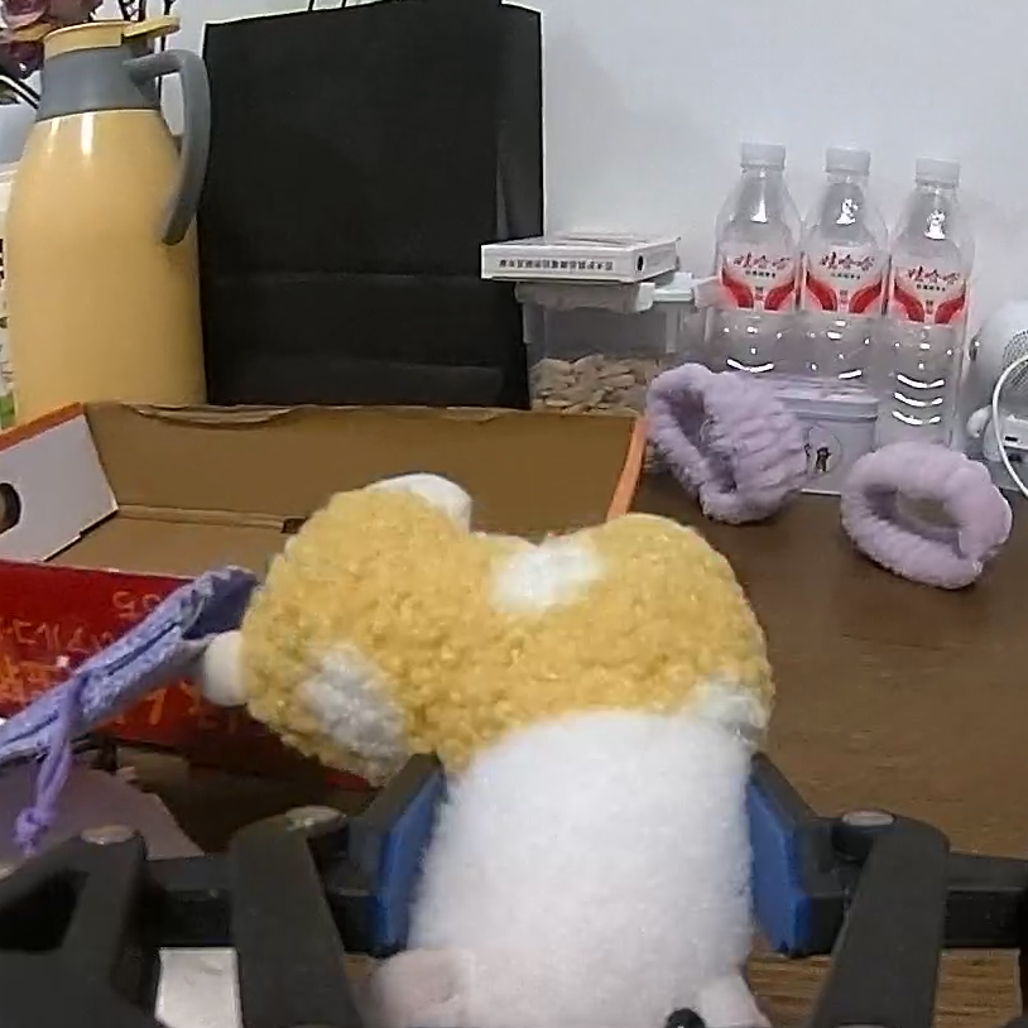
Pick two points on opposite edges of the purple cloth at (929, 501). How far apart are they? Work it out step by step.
Physical size ≈ 6.8 cm
Edge pixels: (896, 572), (954, 451)
Size in the image = √((954 - 896)² + (572 - 451)²) = 134 px
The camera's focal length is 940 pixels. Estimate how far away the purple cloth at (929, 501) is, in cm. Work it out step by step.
Depth = focal length · physical size / size in the image = 940 · 6.8 / 134 = 47.7 cm
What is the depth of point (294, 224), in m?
0.626
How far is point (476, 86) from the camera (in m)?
0.554
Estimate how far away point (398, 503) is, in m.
0.163
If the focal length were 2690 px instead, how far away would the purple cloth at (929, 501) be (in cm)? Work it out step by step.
Depth = focal length · physical size / size in the image = 2690 · 6.8 / 134 = 136.5 cm
